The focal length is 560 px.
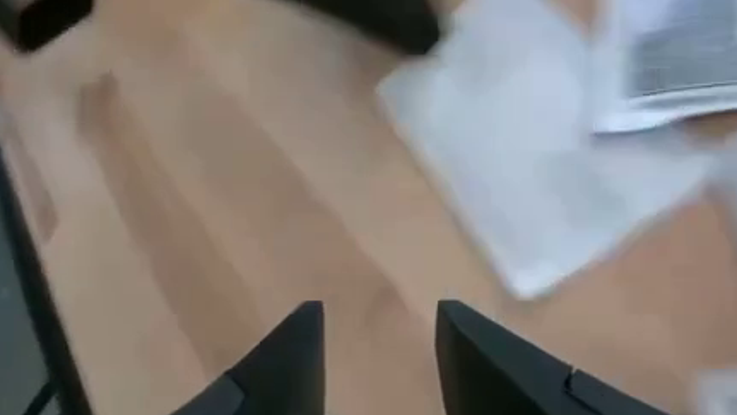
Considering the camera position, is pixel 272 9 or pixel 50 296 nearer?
pixel 272 9

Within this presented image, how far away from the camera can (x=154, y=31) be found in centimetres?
27.4

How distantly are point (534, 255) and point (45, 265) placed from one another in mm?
246

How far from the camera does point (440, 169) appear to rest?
167 millimetres

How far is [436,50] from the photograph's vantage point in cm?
17.9

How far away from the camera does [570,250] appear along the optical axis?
14.1 centimetres

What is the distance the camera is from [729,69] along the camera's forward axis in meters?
0.131

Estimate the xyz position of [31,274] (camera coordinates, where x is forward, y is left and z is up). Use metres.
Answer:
(0.281, 0.176, -0.035)

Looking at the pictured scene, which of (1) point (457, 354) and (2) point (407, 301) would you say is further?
(2) point (407, 301)

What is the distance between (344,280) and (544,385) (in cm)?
10.7

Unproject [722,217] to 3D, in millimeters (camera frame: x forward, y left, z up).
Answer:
(125, -77, -2)

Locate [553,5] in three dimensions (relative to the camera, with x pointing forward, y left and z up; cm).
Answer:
(16.1, -5.1, 5.6)

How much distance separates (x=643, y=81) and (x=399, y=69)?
0.241ft

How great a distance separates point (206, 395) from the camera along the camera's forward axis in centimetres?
6.7

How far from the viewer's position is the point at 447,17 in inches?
7.06

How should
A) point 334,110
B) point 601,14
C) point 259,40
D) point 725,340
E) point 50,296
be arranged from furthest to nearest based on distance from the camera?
point 50,296
point 259,40
point 334,110
point 601,14
point 725,340

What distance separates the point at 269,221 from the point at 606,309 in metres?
0.114

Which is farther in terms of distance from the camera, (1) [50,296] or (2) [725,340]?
(1) [50,296]

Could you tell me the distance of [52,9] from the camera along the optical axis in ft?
0.462

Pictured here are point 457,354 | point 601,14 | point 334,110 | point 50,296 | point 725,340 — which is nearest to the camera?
point 457,354

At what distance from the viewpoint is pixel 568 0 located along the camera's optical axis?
15.9 cm

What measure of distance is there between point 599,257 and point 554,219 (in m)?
0.014

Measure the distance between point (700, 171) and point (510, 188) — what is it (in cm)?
4.4
